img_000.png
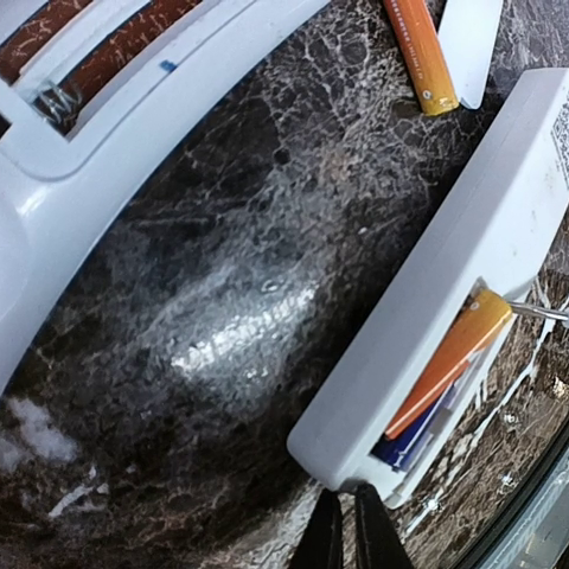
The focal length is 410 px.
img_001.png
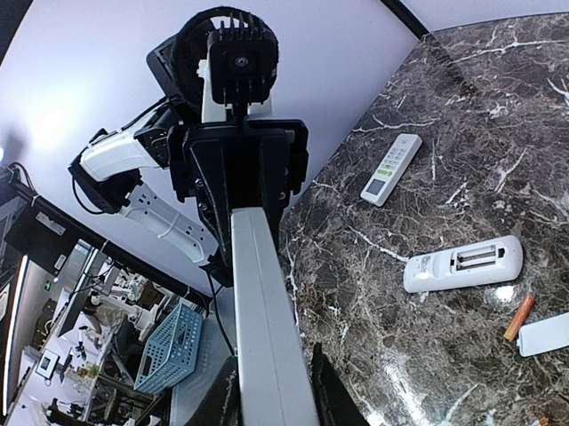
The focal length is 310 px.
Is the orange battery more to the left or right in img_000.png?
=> right
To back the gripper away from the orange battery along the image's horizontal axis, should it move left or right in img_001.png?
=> left
